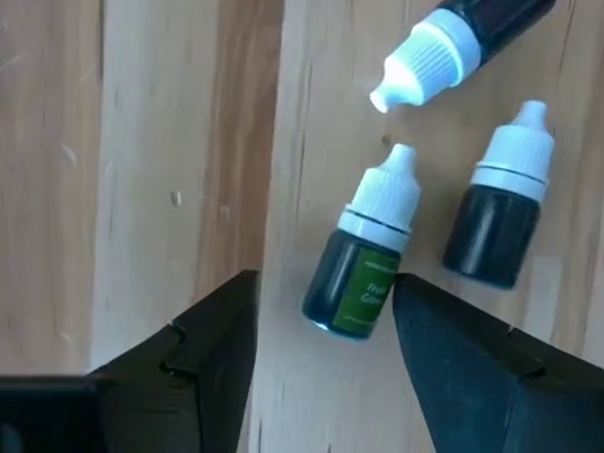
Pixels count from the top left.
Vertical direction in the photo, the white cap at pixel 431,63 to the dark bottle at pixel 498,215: down.
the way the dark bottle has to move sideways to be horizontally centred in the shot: left.
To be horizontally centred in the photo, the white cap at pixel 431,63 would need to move left.
